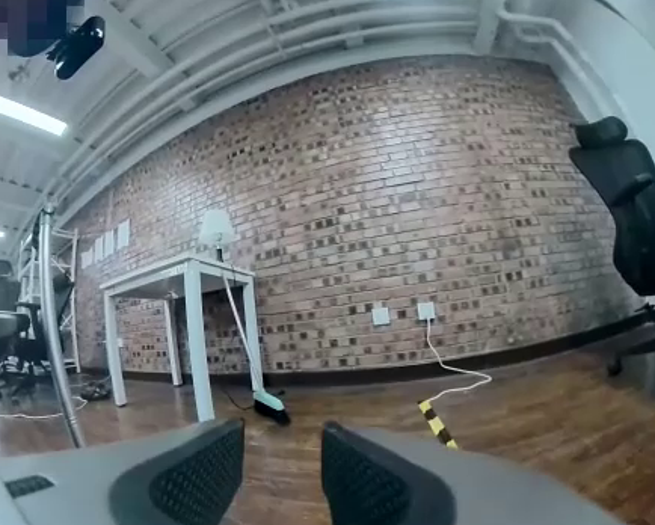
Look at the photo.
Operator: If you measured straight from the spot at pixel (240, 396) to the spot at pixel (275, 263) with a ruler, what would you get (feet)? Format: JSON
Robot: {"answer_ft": 2.8}
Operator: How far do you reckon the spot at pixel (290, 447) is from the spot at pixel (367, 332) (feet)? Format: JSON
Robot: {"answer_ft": 2.5}
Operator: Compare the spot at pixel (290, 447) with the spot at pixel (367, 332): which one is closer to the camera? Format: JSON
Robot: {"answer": "spot at pixel (290, 447)"}
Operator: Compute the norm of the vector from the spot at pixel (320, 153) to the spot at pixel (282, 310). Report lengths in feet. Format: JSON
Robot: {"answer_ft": 3.5}
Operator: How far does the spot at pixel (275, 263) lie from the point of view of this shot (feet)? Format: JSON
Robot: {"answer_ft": 4.6}
